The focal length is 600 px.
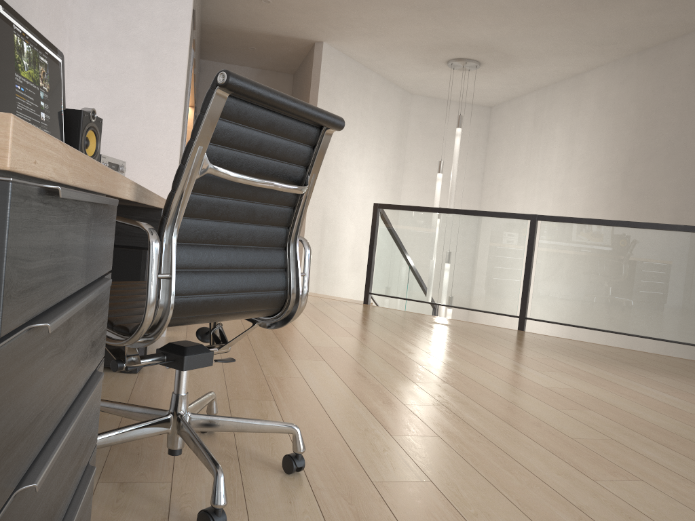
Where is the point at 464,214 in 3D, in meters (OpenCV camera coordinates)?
(1.06, -0.42, 5.43)

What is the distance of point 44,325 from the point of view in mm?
554

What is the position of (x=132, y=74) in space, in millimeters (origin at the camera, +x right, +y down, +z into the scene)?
(-1163, -1009, 3259)

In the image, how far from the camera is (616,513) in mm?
1639

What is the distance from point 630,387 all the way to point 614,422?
2.80ft

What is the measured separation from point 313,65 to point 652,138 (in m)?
3.47

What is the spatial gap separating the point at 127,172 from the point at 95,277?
259 cm

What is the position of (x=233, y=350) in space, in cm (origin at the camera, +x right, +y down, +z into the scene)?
(-61, 48, 321)

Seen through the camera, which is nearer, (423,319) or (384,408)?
(384,408)

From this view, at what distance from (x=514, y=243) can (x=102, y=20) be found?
142 inches

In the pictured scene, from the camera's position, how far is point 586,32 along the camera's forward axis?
5421mm

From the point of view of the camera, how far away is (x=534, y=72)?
6.79 m

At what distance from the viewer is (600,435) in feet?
7.69

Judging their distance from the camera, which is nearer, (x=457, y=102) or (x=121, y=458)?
(x=121, y=458)

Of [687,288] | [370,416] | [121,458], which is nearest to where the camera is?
[121,458]

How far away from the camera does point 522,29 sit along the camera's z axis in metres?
5.52

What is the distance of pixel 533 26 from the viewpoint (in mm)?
5405

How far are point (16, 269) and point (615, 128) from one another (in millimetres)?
6416

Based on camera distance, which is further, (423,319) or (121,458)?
(423,319)

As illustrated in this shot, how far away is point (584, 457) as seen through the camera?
2.07 metres

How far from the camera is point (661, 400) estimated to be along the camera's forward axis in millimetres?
3057

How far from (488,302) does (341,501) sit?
4001mm

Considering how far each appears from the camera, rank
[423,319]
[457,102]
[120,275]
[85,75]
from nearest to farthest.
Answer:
[120,275]
[85,75]
[423,319]
[457,102]
